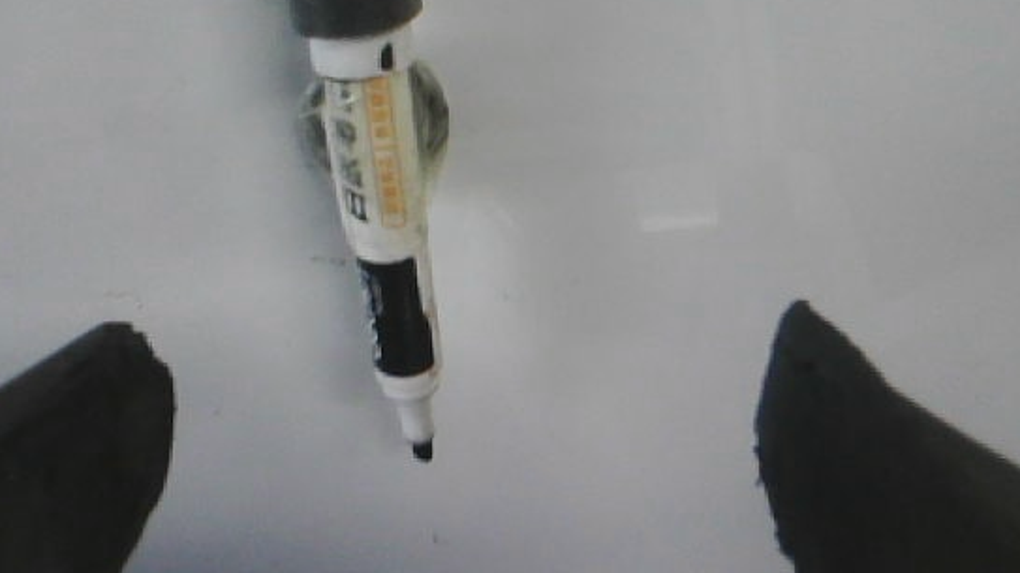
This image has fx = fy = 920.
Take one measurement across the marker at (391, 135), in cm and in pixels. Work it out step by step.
Actual size ~ 2.7 cm
Edge pixels: (316, 149), (447, 126)
Size in the image = sqrt((447 - 316)**2 + (149 - 126)**2) = 133 px
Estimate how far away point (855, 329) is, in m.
0.243
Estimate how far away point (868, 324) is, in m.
0.243
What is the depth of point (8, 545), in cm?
8.3
